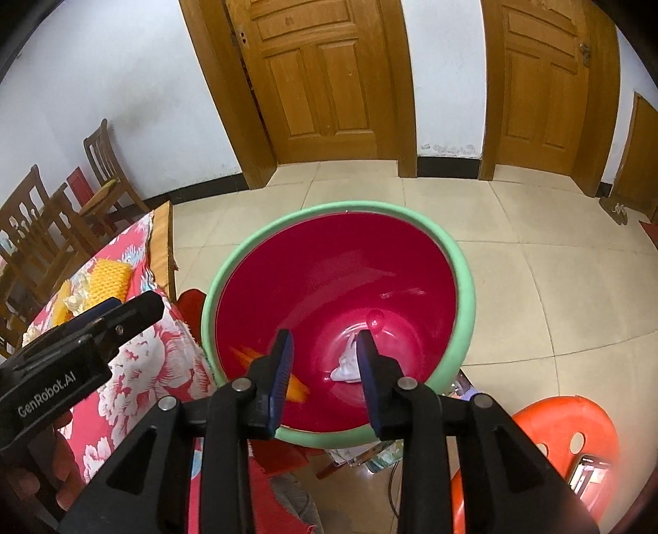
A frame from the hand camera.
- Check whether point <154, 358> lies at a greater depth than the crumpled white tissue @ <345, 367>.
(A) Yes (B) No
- B
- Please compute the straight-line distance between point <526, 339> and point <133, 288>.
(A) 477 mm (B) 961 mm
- B
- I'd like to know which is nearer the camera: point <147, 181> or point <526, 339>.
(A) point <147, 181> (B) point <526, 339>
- B
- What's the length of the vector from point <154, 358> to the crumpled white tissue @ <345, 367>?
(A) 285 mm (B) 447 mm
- A
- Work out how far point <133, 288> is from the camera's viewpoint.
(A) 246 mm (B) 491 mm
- A
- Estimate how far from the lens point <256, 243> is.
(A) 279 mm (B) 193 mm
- A
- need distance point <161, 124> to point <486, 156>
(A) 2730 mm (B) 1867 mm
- B
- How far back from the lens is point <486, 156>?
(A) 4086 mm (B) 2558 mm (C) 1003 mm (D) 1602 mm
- C
